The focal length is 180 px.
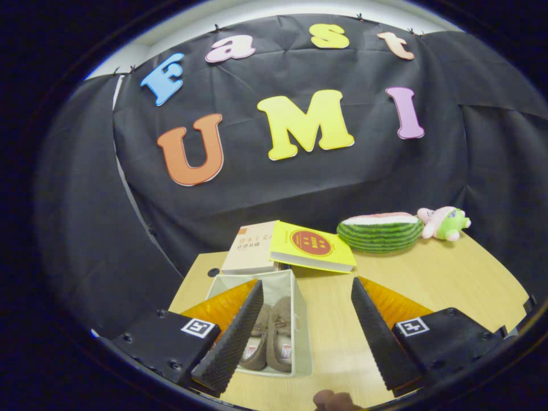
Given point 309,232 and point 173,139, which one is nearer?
point 309,232

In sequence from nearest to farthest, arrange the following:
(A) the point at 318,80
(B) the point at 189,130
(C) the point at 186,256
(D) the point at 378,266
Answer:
1. (D) the point at 378,266
2. (A) the point at 318,80
3. (B) the point at 189,130
4. (C) the point at 186,256

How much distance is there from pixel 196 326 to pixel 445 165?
107.2cm

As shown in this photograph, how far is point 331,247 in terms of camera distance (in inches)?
21.46

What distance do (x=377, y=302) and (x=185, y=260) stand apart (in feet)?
3.527

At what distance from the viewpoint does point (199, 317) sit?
83 millimetres

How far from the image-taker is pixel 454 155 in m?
0.554

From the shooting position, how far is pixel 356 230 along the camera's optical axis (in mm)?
525

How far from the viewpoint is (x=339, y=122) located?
0.631m

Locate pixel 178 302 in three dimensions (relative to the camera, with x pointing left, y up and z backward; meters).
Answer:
(0.367, -0.391, -0.503)

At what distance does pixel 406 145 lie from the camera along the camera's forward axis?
61.0 cm

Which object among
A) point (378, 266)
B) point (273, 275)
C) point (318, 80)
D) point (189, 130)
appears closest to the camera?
point (273, 275)

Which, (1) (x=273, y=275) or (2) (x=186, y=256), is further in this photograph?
(2) (x=186, y=256)

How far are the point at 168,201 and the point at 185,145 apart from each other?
0.321 metres

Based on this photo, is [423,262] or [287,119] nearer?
[423,262]

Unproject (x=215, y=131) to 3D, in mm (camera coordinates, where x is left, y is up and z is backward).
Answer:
(261, 354, -694)

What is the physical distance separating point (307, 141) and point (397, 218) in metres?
0.468

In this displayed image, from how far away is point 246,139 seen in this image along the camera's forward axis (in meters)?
0.696

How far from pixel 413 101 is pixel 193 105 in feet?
3.287

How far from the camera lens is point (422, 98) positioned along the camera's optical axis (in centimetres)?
48.3

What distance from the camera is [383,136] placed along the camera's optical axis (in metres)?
0.617

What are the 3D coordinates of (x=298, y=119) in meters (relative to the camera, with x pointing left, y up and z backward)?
(-0.082, 0.390, -0.648)

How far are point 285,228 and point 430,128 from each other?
84.5 centimetres
